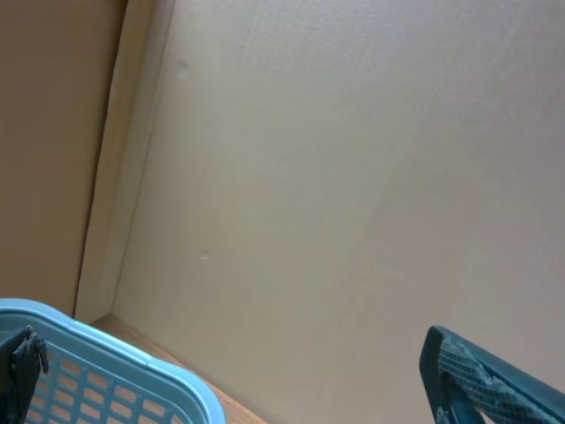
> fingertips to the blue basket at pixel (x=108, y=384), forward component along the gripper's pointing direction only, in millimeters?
about 219 mm
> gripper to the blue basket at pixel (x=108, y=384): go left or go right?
left
